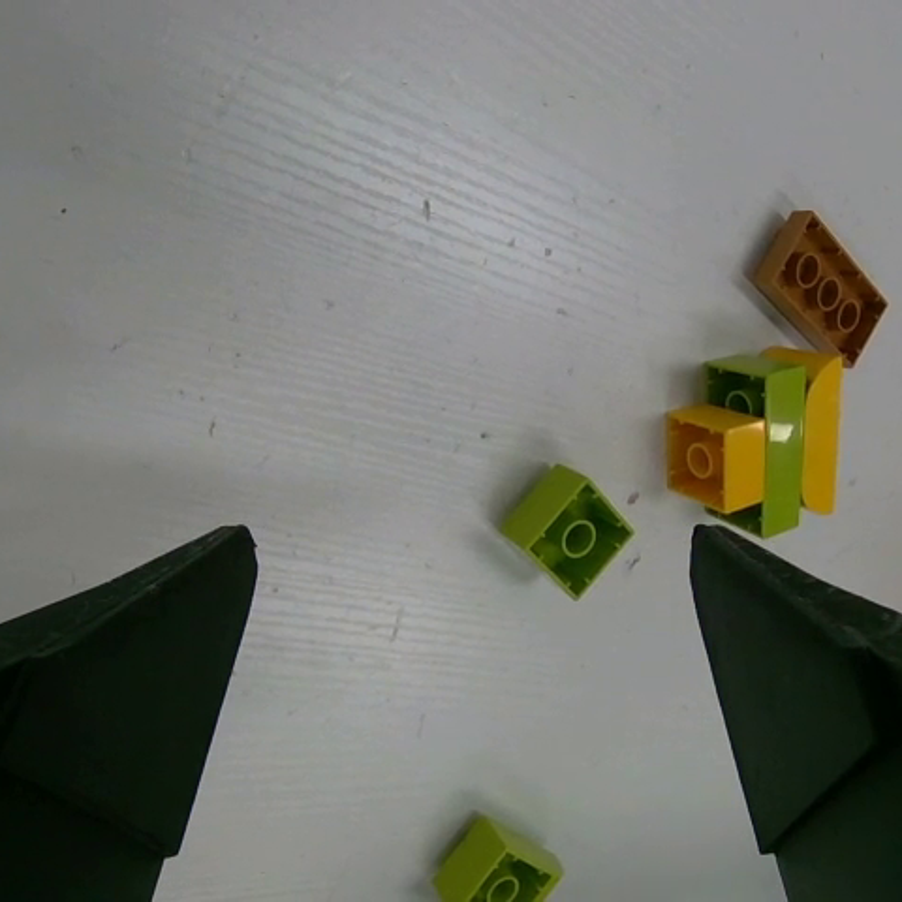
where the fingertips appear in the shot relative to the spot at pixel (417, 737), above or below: above
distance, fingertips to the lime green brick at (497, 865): 6.8 inches
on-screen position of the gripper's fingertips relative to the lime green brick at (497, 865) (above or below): above
